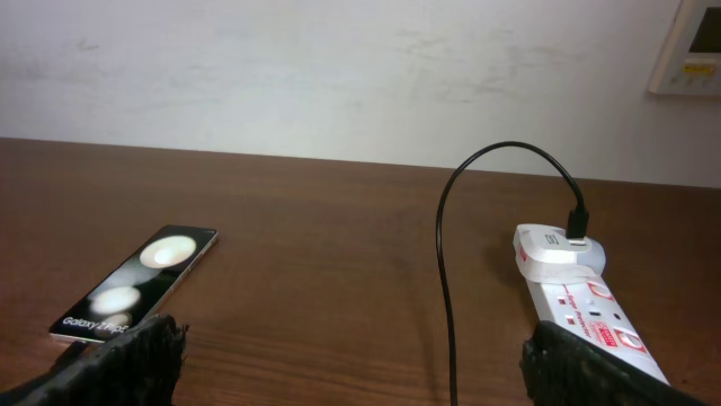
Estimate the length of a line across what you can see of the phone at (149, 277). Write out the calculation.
Actual size ≈ 16.4 cm
Edge pixels: (79, 340), (206, 228)
Size in the image = √((206 - 79)² + (340 - 228)²) = 169 px
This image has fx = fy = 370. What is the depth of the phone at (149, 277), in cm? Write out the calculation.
Distance from the camera = focal length × actual size / size in the image = 370 × 16.4 / 169 = 35.9 cm
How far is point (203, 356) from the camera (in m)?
0.29
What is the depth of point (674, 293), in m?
0.36
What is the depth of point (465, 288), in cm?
36.1
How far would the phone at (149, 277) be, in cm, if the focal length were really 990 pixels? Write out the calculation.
Distance from the camera = focal length × actual size / size in the image = 990 × 16.4 / 169 = 96.1 cm
